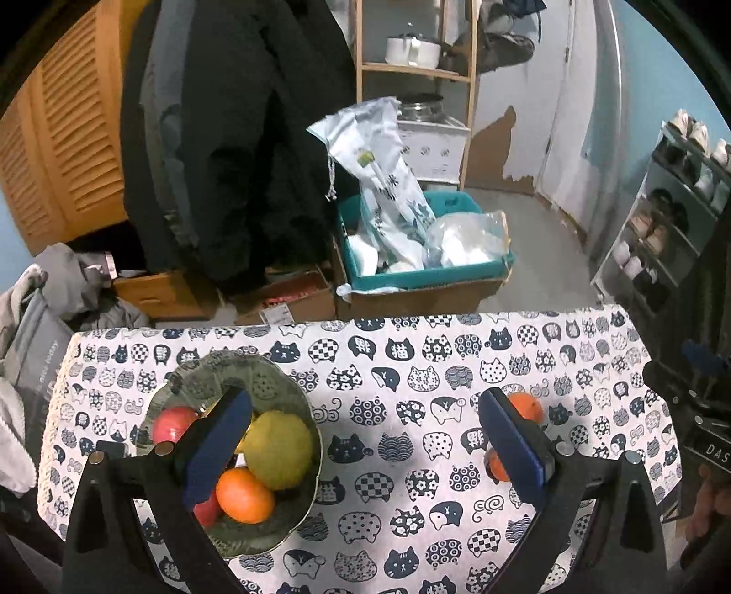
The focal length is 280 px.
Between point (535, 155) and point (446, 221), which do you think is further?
point (535, 155)

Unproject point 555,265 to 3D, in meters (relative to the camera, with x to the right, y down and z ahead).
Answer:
(0.919, -0.206, 1.102)

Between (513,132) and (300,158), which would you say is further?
(513,132)

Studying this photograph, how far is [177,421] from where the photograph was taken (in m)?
0.240

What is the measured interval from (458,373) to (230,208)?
470mm

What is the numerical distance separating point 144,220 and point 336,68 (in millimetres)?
544

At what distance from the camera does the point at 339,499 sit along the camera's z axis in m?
0.237

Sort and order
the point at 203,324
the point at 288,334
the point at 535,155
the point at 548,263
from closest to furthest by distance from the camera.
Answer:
the point at 288,334 → the point at 203,324 → the point at 548,263 → the point at 535,155

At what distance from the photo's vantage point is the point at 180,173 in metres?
0.382

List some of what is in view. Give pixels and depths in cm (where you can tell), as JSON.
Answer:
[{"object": "red apple", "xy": [171, 422], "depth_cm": 23.5}, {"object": "green glass bowl", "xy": [256, 379]}, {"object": "mandarin", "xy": [245, 501], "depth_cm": 20.3}, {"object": "yellow-green pear", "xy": [279, 448], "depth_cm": 22.1}]

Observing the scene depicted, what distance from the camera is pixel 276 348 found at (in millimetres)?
349

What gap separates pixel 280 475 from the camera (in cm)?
21.5

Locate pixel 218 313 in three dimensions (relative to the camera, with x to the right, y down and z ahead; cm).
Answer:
(-48.6, 1.6, 85.4)

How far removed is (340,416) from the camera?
0.294 meters

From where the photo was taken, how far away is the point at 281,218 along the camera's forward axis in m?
0.570

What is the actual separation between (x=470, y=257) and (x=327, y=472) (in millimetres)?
472

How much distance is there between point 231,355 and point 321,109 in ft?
1.491

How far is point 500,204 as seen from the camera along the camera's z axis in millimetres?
1438
